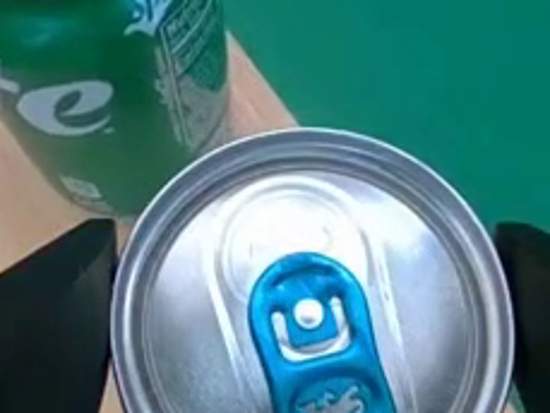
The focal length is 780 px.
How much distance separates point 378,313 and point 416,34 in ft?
0.750

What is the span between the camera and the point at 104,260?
97 mm

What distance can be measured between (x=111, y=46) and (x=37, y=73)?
1.7 cm

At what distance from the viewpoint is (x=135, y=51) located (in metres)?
0.157

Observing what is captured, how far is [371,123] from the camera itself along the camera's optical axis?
0.978ft

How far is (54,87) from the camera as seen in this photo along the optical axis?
0.160 metres

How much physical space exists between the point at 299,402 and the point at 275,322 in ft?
0.034

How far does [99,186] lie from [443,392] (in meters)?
0.139

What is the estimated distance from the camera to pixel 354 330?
99 millimetres

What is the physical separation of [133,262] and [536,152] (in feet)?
0.735

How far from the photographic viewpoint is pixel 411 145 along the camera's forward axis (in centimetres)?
29.4

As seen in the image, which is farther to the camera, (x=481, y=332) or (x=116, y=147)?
(x=116, y=147)

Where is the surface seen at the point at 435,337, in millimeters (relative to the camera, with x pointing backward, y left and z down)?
(-101, -20, 16)

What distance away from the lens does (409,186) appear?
105 mm

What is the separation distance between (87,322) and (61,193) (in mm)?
156

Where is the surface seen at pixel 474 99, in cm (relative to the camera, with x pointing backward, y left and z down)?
(-30.1, -7.6, -4.2)

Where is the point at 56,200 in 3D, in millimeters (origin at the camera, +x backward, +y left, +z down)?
(-249, 71, -2)

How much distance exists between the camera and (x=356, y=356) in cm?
9.8

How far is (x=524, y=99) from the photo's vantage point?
0.984 ft
